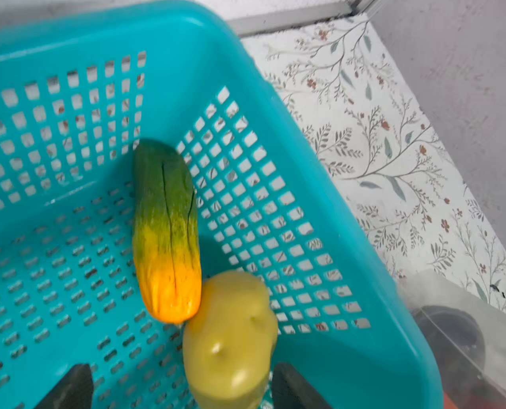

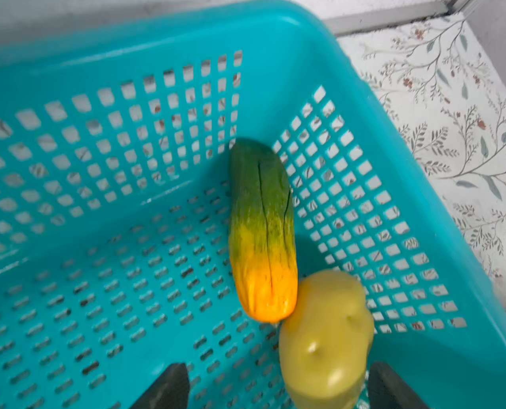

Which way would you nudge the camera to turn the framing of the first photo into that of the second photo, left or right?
left

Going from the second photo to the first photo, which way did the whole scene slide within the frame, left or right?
left

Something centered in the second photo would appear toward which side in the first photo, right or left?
left

